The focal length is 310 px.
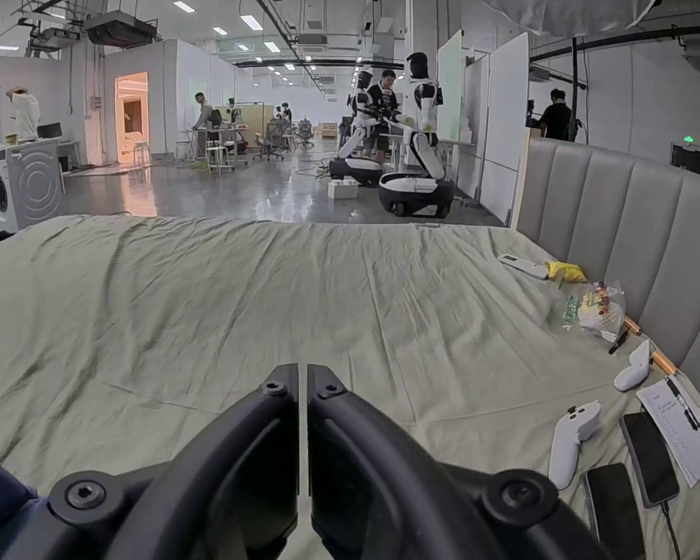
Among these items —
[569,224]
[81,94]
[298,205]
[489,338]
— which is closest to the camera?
[489,338]

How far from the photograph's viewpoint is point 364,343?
50.0 centimetres

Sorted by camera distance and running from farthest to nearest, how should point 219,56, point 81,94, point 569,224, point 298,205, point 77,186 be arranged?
1. point 219,56
2. point 81,94
3. point 77,186
4. point 298,205
5. point 569,224

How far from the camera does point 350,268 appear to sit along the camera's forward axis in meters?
0.738

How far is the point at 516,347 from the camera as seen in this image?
497 mm

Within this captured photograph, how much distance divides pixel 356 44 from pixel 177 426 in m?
8.238

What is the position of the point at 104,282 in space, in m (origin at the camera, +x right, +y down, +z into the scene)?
(-0.544, 0.025, 0.545)

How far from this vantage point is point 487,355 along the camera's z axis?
18.96 inches

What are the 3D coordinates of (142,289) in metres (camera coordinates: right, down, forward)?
(-0.430, 0.033, 0.549)

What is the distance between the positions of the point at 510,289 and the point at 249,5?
315.09 inches

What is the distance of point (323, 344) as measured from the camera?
489 mm

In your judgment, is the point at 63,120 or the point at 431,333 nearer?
the point at 431,333

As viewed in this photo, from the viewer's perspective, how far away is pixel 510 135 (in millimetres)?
2429

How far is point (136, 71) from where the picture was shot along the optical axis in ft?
15.988

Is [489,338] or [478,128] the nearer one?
[489,338]

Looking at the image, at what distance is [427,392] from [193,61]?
8.273m

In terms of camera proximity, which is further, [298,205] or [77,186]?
[77,186]

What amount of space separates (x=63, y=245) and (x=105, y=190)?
4.337 metres

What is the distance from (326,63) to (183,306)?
7.397 meters

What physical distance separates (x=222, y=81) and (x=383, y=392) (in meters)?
7.978

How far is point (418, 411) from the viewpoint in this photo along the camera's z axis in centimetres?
38.4

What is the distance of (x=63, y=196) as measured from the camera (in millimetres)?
1924

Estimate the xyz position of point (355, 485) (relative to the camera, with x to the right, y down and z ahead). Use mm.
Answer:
(3, 54, 71)
